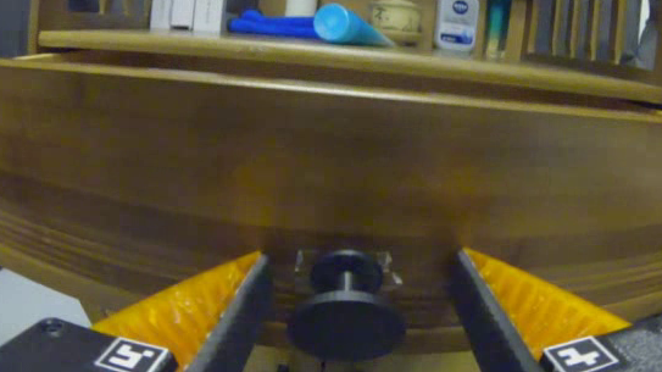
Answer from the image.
What is the depth value of the blue tube at (348, 25) (mm)? No need to be exact. 285 mm
Find out if the drawer at (329, 172) is farther than 200 mm from the camera no
From this vantage point, how far off is the spot at (322, 96) (mm)? No need to be exact. 123 mm
closer one? the spot at (508, 317) / the spot at (284, 217) the spot at (508, 317)
How far away does the spot at (444, 271) sit from the point where this was shot (mm)? No need to be exact. 153 mm
Taking the spot at (323, 199) as the reference, how far behind it is the spot at (215, 26) in depth (mm)? No need to be exact. 269 mm
please estimate depth for the spot at (239, 242)
Measure in mm. No need to be exact. 150 mm
How far would I have to move to get from the spot at (323, 199) to the drawer at (329, 172) in a straight line (mm)? No need to be exact. 12 mm
